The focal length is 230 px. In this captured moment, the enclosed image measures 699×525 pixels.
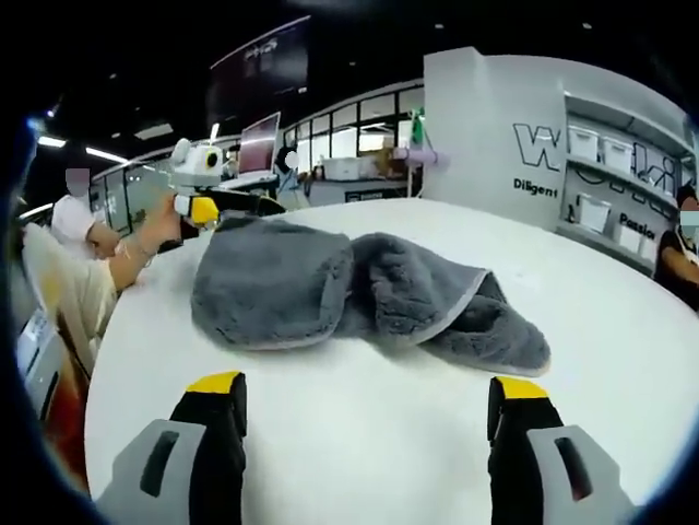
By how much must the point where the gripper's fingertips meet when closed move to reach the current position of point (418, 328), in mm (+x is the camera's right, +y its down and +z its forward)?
(34, -12, 47)

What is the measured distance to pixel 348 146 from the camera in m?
4.334

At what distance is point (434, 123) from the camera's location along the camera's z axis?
2.274 m

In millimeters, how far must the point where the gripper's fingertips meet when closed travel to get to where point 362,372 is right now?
50

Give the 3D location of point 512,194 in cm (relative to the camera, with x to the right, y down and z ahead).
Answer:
(163.9, -85.5, 201.6)

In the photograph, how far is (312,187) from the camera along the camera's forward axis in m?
2.558

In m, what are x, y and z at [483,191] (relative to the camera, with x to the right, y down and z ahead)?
(1.375, -0.916, 2.243)

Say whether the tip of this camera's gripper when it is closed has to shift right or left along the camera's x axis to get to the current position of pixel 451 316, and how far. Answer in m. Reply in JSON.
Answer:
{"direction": "right", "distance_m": 0.062}

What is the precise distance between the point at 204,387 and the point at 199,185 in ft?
0.990

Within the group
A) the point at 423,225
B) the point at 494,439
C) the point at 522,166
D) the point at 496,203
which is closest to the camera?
the point at 494,439

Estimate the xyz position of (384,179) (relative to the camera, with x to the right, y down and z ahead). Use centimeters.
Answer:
(27.1, -107.4, 251.3)

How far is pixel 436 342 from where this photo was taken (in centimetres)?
18.5

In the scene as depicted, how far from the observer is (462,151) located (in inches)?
87.09

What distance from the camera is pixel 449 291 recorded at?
0.196m

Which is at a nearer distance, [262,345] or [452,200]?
[262,345]

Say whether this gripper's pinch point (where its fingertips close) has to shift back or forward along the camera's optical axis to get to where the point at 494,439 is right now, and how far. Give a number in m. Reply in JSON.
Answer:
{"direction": "back", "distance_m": 0.063}

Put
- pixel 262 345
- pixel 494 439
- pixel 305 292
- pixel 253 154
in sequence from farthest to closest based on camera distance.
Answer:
pixel 253 154 → pixel 305 292 → pixel 262 345 → pixel 494 439

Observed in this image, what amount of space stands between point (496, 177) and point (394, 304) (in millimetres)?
2621

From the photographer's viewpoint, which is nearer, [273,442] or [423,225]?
[273,442]

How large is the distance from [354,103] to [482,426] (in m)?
5.152

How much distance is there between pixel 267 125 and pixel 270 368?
33.94 inches

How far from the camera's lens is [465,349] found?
16.8 cm

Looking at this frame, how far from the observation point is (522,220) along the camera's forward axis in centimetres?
202.2

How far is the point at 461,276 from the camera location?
214 mm

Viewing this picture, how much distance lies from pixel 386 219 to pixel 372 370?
0.530 metres

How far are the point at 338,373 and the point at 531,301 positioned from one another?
0.271m

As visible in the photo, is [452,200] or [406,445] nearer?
[406,445]
